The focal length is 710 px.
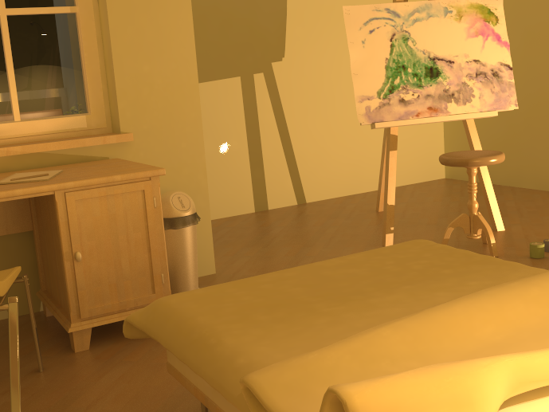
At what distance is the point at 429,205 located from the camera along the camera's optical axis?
5427mm

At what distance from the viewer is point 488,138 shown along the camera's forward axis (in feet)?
19.9

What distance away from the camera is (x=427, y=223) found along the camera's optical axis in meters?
4.82

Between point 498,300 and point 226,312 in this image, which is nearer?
point 498,300

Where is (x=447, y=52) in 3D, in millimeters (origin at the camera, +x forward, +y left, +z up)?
(4372, -1053, 940)

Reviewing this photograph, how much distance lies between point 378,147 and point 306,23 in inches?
49.6

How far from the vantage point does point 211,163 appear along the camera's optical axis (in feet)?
17.7

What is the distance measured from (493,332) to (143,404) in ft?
4.13

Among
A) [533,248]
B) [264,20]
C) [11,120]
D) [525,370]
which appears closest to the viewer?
[525,370]

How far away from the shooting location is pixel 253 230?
499cm

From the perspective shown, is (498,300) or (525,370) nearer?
(525,370)

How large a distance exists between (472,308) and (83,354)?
176 cm

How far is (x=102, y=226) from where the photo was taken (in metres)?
2.91

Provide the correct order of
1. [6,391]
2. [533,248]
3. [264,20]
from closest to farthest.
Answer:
[6,391]
[533,248]
[264,20]

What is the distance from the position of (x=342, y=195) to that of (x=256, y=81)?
4.12 ft

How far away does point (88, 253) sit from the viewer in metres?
2.89

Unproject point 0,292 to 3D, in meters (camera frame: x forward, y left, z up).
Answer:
(2.35, 0.93, -0.29)

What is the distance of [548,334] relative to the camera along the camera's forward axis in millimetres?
1708

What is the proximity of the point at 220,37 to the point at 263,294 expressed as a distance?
3539 millimetres

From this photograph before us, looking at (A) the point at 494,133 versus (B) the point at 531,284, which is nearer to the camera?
(B) the point at 531,284

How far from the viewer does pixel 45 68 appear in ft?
11.5

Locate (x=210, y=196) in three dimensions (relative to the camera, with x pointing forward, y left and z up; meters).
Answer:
(5.44, 0.49, 0.07)

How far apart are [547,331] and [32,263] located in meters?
2.53
